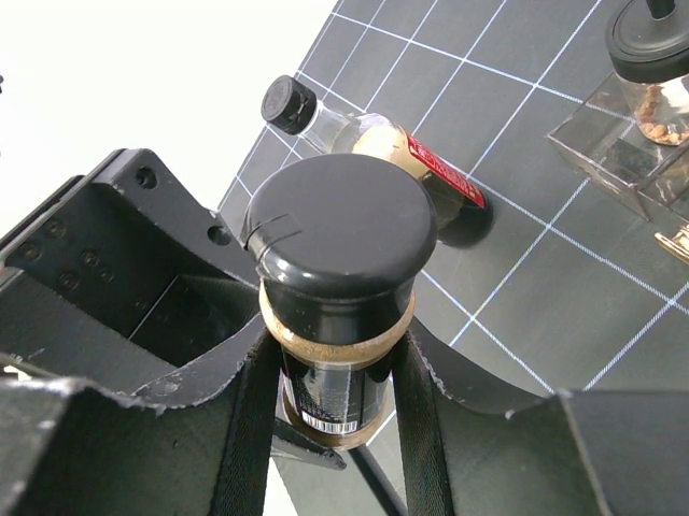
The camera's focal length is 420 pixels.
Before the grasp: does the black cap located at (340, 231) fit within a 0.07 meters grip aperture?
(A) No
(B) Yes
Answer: B
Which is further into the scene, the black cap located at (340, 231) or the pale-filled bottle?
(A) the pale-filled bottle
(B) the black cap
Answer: A
